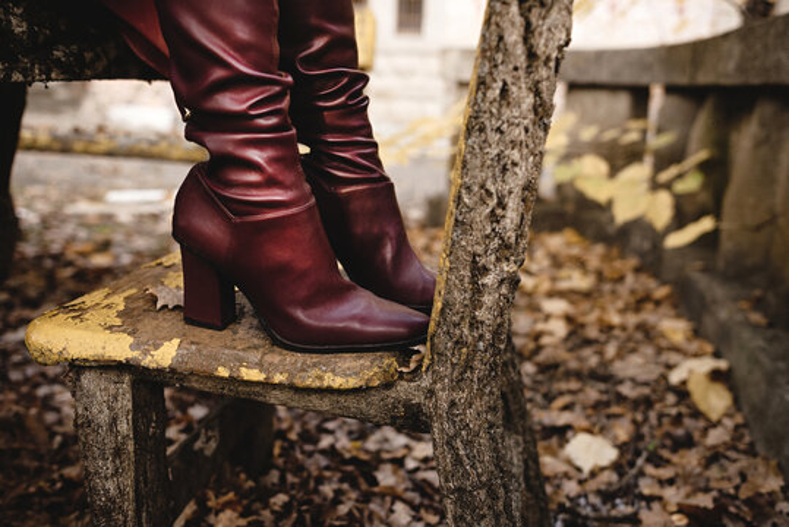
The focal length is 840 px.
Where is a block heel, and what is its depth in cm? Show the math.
Position in the image: (205, 293)
Endpoints: (182, 246), (221, 328)
Apparent span = sqrt((221 - 182)**2 + (328 - 246)**2) = 91 px
Real span ~ 9.0 cm
Distance from the camera = focal length * real span / apparent span = 840 * 9.0 / 91 = 83.1 cm
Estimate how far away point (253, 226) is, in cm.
78.2
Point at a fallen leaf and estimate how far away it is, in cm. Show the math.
Position in the image: (696, 368)
Endpoints: (669, 375), (726, 360)
Apparent span = sqrt((726 - 669)**2 + (375 - 360)**2) = 59 px
Real span ~ 10.4 cm
Distance from the camera = focal length * real span / apparent span = 840 * 10.4 / 59 = 148.1 cm
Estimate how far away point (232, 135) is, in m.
0.775
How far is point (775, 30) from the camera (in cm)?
139.6
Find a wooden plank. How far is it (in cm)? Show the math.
Position in the image: (191, 346)
Endpoints: (35, 319), (398, 375)
Apparent span = sqrt((398 - 35)**2 + (375 - 319)**2) = 367 px
Real span ~ 35.1 cm
Distance from the camera = focal length * real span / apparent span = 840 * 35.1 / 367 = 80.3 cm
